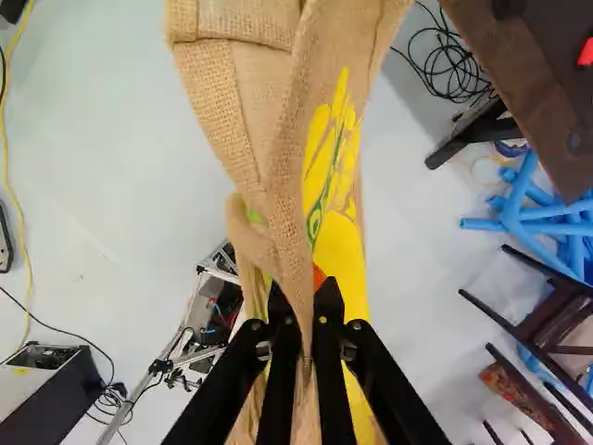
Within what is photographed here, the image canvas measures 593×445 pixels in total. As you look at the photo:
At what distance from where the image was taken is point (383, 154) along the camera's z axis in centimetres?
113.8

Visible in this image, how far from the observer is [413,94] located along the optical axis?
1054mm

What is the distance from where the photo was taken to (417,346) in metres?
1.503

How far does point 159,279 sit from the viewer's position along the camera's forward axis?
134.5 cm

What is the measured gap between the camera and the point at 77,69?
102.1cm

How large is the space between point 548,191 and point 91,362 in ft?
10.005

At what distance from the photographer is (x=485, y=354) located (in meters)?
1.529

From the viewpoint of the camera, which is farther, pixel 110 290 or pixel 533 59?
pixel 110 290

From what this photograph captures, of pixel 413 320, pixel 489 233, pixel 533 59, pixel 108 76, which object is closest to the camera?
pixel 533 59

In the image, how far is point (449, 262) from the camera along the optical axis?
1316 millimetres

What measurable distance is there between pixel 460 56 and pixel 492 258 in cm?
108.6

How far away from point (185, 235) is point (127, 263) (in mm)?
412

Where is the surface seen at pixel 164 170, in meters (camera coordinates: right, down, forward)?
(-0.746, -0.327, 1.167)

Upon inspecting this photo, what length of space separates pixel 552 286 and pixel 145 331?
2.608m

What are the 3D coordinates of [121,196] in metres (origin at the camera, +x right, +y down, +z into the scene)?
(-1.003, -0.196, 1.199)

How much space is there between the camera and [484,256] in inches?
51.25

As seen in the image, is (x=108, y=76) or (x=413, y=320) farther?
(x=413, y=320)

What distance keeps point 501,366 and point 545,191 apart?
1.221 meters

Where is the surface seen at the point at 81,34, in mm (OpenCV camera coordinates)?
(-1064, -934, 979)

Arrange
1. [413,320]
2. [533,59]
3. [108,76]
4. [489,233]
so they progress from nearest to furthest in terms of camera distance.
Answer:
[533,59] → [108,76] → [489,233] → [413,320]

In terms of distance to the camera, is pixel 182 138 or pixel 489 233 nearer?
pixel 182 138

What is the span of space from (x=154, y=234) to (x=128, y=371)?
1.090 meters

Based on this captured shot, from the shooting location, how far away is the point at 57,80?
1030 mm
